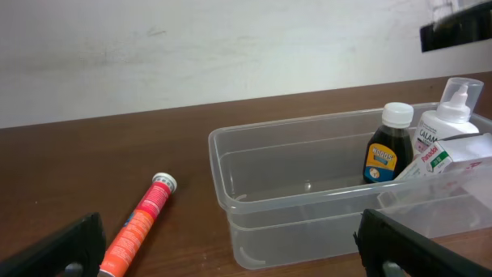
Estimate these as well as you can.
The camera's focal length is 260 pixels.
Compared with the container located at (296, 176), is the orange tube down or up in the picture?
down
Is the dark bottle located at (388, 158) left of the robot's gripper in this frame?
no
Moving the orange tube horizontally to reach the white bottle located at (444, 123): right or left?
right
